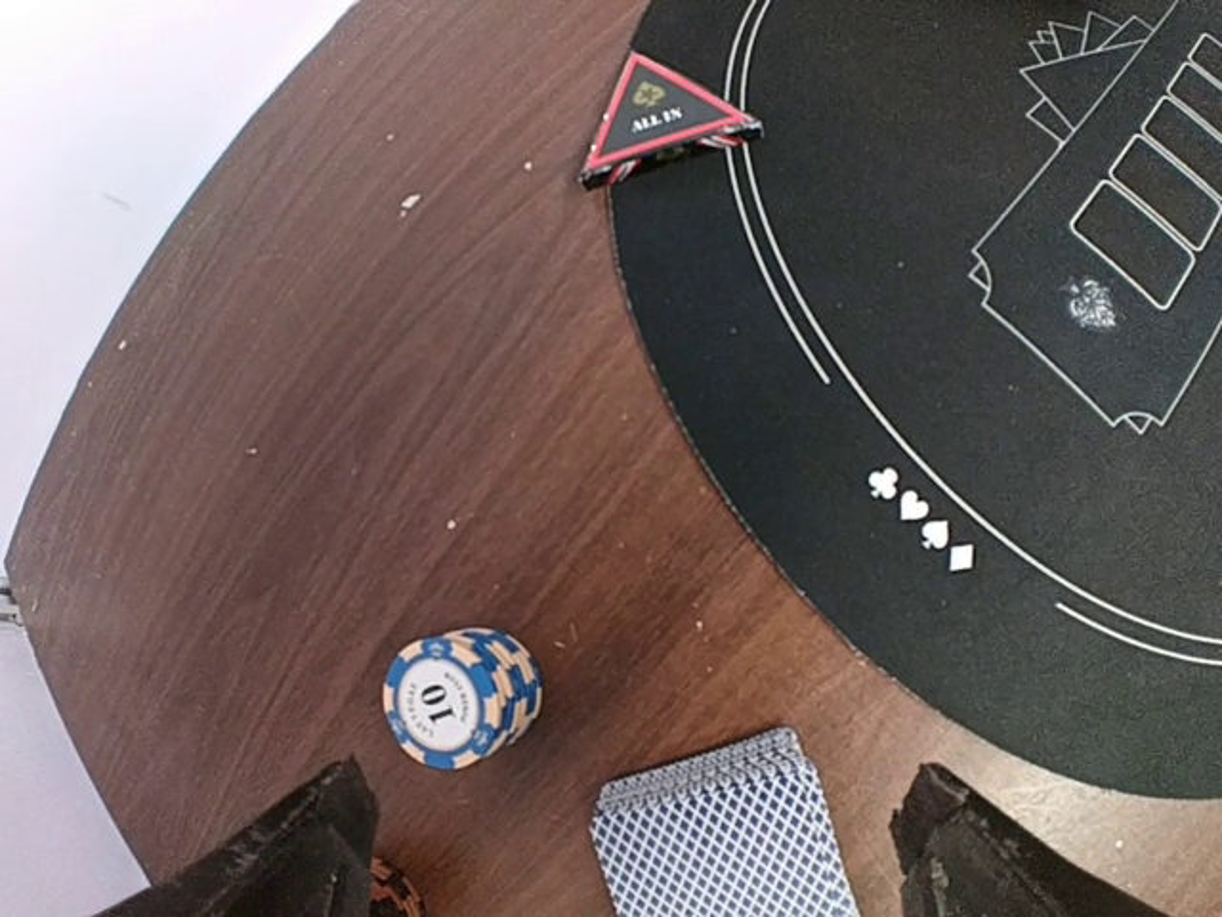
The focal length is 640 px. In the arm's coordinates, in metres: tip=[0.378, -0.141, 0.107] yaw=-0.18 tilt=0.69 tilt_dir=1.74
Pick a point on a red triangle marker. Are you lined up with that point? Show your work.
Red triangle marker: at (663, 115)
Where the gripper would land, going straight down: (718, 721)
Offset right in the image ≈ -0.010 m
Offset up in the image ≈ 0.207 m
Image right, in the arm's axes = (cos(yaw), sin(yaw)) = (cos(-0.18), sin(-0.18)) = (0.984, -0.179)
Image up, in the arm's axes = (-sin(yaw), cos(yaw)) = (0.179, 0.984)
Move = offset right × image right + offset up × image up = -0.010 × (0.984, -0.179) + 0.207 × (0.179, 0.984) = (0.027, 0.205) m
Goal = tip + move = (0.378, -0.141) + (0.027, 0.205) = (0.405, 0.064) m
Distance to move = √(0.027² + 0.205²) = 0.207 m
Lined up (within 0.02 m)? 0.207 ≥ 0.02, so no
